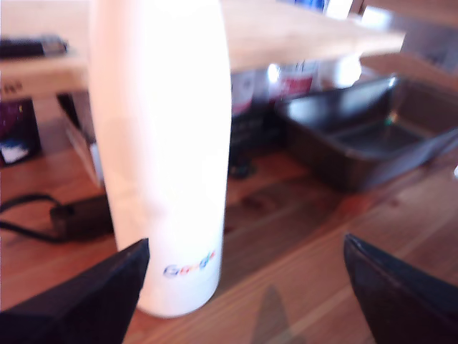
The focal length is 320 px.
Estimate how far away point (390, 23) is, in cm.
90.4
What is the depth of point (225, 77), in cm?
14.6
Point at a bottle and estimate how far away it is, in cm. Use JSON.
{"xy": [159, 71], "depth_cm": 12.6}
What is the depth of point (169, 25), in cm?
12.1
